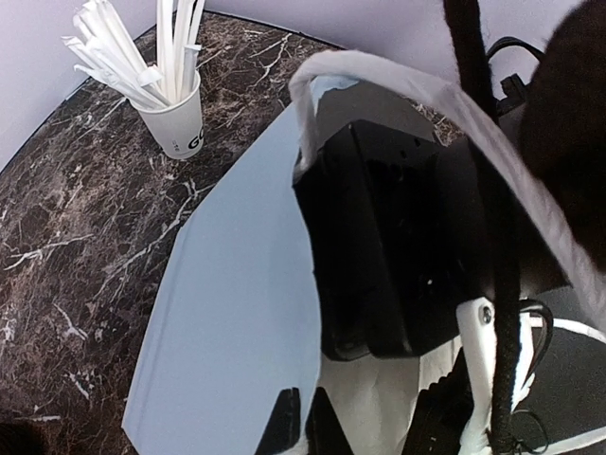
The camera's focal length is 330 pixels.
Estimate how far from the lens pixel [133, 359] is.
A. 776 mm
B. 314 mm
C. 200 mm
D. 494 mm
B. 314 mm
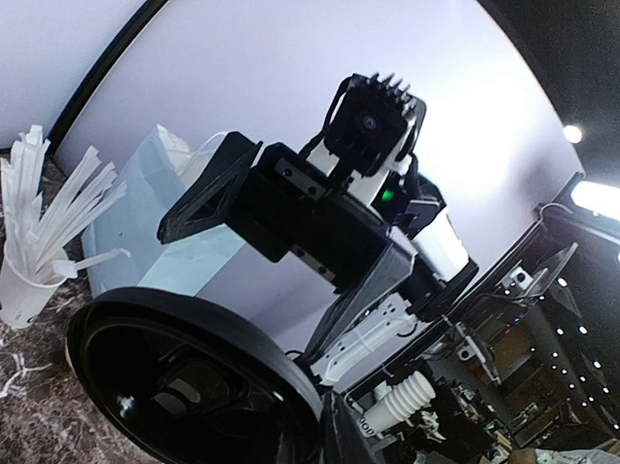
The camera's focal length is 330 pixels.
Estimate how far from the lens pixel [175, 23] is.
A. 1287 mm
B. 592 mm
B. 592 mm
